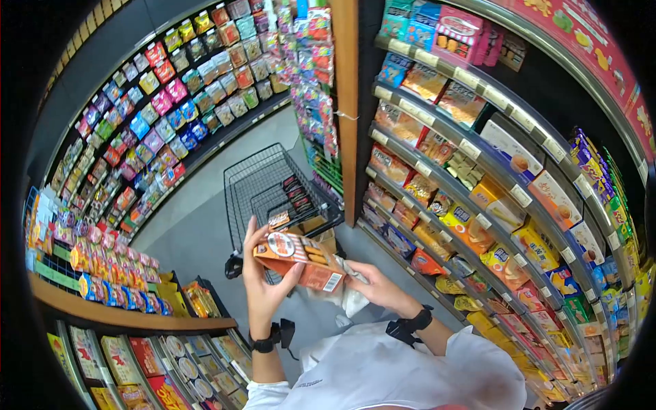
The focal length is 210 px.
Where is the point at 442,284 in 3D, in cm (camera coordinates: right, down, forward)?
(68.7, 51.6, 126.9)

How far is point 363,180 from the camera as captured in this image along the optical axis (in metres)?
1.138

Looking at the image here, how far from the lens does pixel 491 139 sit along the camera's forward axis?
1.473 feet

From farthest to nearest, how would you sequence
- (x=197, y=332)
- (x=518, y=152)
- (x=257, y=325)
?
(x=197, y=332), (x=518, y=152), (x=257, y=325)

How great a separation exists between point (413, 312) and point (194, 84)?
2375 millimetres

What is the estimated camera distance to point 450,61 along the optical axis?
0.386 metres

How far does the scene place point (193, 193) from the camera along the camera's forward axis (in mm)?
1760

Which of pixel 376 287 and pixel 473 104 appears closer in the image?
pixel 376 287

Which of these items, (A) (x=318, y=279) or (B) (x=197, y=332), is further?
(B) (x=197, y=332)

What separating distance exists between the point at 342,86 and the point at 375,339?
0.765m

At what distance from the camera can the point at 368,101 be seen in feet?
2.239

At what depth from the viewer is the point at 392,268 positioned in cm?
159.0

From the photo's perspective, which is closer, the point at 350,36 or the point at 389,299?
the point at 389,299

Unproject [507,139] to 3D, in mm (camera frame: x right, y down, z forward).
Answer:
(440, -187, 409)

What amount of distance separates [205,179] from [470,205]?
2231mm

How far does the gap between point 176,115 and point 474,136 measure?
241.7 centimetres

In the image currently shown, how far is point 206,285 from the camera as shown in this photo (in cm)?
142.2

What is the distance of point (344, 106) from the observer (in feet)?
2.305

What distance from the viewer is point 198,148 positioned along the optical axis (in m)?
2.018

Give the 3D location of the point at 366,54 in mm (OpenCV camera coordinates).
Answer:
(75, -480, 518)

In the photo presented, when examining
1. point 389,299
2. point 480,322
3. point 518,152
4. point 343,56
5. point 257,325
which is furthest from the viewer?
point 480,322

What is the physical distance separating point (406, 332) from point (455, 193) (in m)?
0.547

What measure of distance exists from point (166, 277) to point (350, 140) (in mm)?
1371
